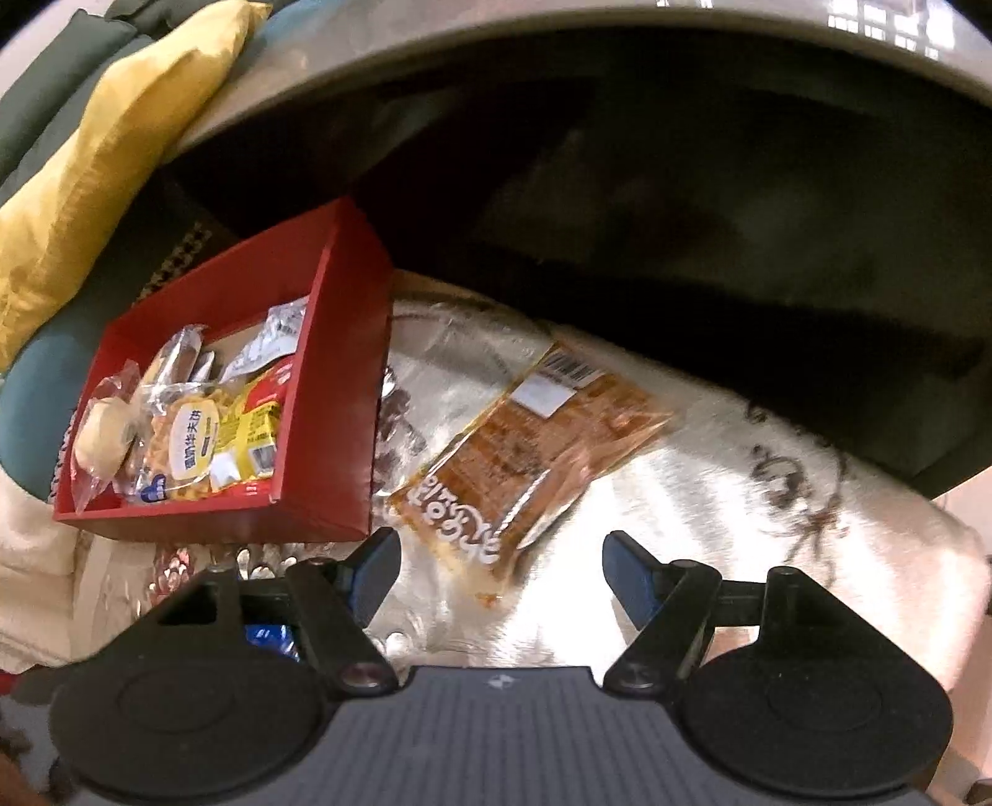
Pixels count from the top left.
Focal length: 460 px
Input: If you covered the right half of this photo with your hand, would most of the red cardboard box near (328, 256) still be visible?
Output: yes
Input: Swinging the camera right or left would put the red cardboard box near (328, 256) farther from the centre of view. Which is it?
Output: right
